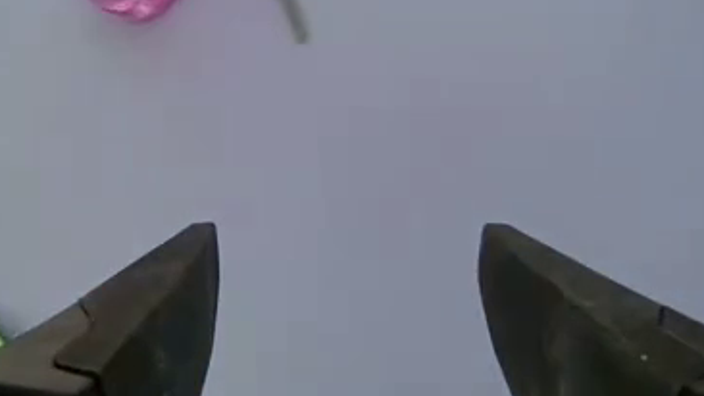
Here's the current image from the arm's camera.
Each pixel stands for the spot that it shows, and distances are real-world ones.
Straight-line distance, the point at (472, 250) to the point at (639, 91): 9 centimetres.
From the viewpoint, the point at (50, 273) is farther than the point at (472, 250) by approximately 8 centimetres.
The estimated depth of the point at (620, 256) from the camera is 25 centimetres.
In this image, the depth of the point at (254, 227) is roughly 31 centimetres.
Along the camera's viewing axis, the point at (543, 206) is 26 centimetres out.
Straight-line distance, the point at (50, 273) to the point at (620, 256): 30 centimetres.
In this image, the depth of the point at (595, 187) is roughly 26 centimetres.
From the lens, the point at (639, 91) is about 25 centimetres away.
